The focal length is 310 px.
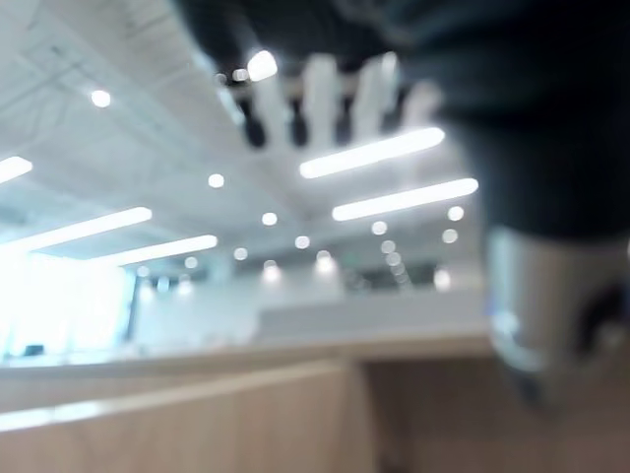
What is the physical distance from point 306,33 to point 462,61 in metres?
0.045

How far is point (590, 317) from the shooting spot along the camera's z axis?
0.344 feet

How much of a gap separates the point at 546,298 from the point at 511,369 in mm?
39

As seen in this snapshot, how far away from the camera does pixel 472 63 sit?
61mm

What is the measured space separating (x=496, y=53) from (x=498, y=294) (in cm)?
8.3

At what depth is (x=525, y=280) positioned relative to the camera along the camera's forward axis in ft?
0.333

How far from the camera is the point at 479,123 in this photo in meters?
0.068

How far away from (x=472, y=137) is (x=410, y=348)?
0.252m

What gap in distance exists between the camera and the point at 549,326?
0.110m

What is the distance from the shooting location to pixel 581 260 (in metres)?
0.082

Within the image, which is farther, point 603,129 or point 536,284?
point 536,284

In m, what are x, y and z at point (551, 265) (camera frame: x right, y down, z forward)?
(0.064, 0.003, 0.086)

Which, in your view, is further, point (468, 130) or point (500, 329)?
point (500, 329)

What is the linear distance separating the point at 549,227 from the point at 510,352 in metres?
0.070

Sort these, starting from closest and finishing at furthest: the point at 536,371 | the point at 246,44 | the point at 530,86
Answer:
the point at 530,86, the point at 246,44, the point at 536,371

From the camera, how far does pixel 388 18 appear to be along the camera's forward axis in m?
0.067

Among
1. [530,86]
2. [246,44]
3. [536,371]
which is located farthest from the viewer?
[536,371]

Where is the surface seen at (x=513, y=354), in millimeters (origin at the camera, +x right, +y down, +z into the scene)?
(75, 39, 122)

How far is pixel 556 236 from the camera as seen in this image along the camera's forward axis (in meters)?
0.073

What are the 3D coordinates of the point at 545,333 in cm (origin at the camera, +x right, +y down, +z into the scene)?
(8.1, 2.9, 11.1)

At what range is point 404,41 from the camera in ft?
0.222

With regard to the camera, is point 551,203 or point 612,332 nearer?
point 551,203

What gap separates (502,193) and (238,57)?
0.081 metres
